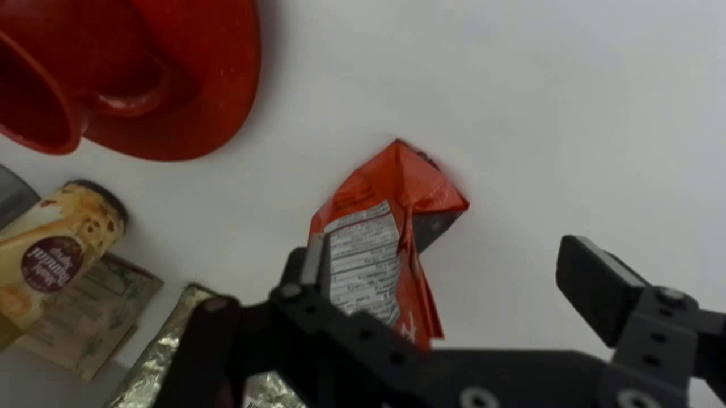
Question: Can you tell me whether point (x=655, y=282) or point (x=643, y=32) is closer to the camera? Reply in plain English.
Answer: Of point (x=655, y=282) and point (x=643, y=32), the lower depth value goes to point (x=643, y=32).

Question: depth of the red cup at (x=84, y=51)
Reply in plain English.
Answer: From the lens, the red cup at (x=84, y=51) is about 0.237 m away.

Question: What's the distance from my viewpoint to the white bench at (x=511, y=101)? Reply in plain English.
Answer: The camera is separated from the white bench at (x=511, y=101) by 0.224 m.

Question: Tell me the distance between the camera and point (x=362, y=89). Reply in plain English.
Answer: Point (x=362, y=89) is at a depth of 0.249 m.

